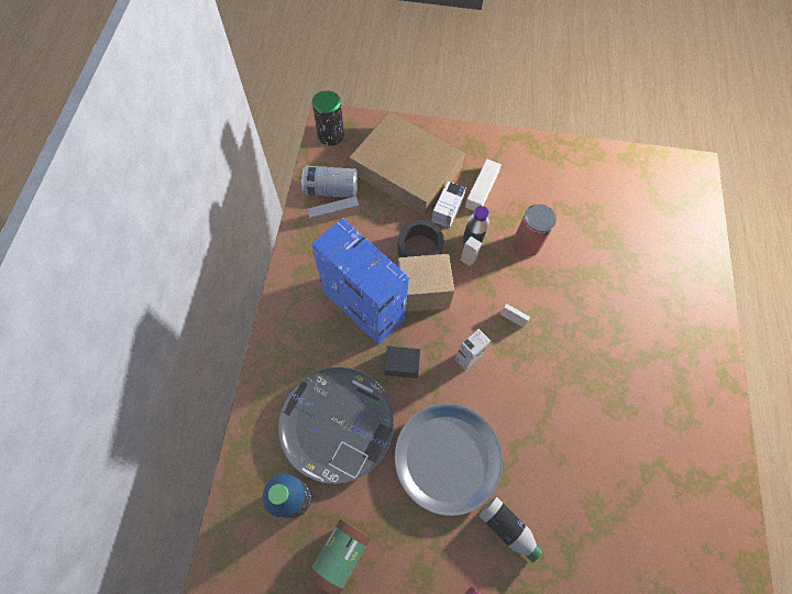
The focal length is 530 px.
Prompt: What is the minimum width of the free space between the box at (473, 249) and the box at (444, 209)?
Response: About 7.3 cm

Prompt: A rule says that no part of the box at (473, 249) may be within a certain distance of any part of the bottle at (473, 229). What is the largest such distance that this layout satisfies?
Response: About 1.3 cm

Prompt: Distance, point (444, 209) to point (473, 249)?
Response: About 13.1 cm

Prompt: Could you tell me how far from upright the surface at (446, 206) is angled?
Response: About 90 degrees

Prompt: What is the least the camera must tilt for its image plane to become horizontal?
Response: About 23 degrees

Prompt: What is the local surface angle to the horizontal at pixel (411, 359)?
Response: About 0 degrees

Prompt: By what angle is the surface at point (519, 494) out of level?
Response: About 0 degrees

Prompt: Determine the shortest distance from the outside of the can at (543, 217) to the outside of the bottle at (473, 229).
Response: About 6.9 cm

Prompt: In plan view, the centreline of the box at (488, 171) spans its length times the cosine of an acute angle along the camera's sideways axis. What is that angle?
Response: About 65 degrees

